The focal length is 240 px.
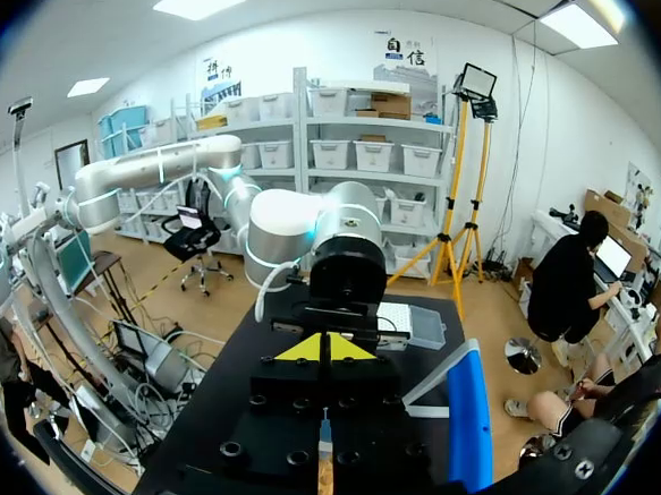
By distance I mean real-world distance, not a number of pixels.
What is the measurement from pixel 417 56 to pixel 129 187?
2.368m

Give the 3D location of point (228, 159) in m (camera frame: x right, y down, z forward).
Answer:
(-0.276, -0.240, 0.577)

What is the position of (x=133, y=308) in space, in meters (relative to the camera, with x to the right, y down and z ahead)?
(-1.872, 0.582, 1.646)

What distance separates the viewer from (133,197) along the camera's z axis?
243.8 cm

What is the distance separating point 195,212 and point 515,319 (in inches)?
114.31

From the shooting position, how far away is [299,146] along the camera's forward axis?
173.9cm

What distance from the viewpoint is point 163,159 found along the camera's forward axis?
0.476 m

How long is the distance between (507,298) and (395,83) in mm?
2153

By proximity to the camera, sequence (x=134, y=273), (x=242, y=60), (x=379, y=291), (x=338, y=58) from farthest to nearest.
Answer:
1. (x=134, y=273)
2. (x=242, y=60)
3. (x=338, y=58)
4. (x=379, y=291)

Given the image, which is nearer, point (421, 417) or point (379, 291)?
point (379, 291)

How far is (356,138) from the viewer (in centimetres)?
201.8

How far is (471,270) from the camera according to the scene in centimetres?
222.8

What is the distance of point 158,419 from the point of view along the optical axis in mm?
771

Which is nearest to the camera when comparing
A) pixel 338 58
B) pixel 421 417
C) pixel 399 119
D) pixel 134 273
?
pixel 421 417

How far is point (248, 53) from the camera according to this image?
182.4 cm

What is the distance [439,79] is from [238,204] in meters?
2.207

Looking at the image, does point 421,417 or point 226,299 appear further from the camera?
point 226,299

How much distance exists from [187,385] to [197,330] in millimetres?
620

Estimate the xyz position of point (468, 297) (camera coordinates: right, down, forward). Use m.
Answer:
(1.281, 0.459, 1.917)

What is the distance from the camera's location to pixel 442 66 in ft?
5.091

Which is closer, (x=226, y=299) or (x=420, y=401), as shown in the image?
(x=420, y=401)

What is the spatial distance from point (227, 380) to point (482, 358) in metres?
1.658

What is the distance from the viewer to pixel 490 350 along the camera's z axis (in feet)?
4.524
